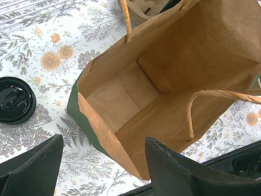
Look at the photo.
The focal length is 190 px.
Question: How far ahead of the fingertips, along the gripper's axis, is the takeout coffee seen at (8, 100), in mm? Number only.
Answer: 175

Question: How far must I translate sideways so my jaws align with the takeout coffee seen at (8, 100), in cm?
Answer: 18.6 left

